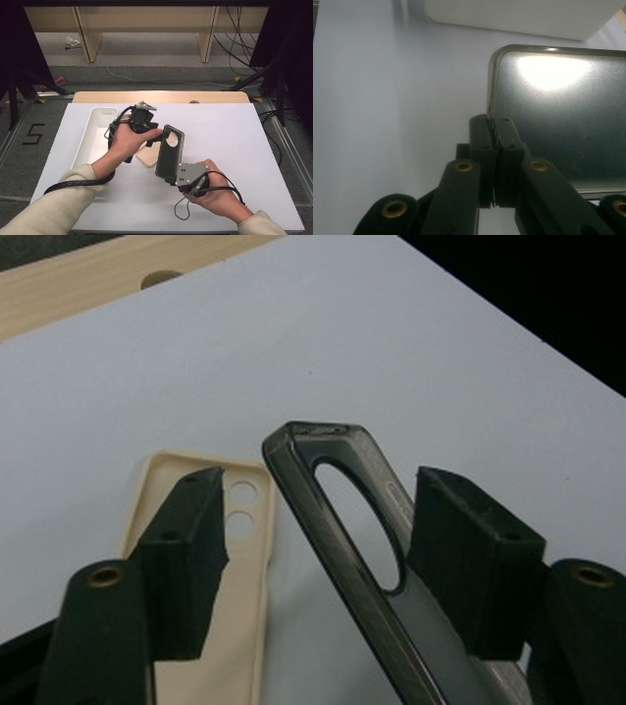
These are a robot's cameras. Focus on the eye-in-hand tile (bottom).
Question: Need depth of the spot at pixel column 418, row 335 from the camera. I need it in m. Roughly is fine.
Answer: ~0.39 meters.

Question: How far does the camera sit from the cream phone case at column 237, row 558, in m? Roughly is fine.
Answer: ~0.24 meters.

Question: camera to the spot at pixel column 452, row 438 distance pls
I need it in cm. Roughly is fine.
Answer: ~33 centimeters.

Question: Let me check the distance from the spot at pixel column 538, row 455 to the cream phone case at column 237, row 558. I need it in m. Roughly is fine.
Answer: ~0.25 meters.

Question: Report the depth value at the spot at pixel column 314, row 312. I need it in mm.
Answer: ~372 millimeters.

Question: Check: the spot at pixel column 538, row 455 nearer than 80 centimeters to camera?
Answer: Yes.

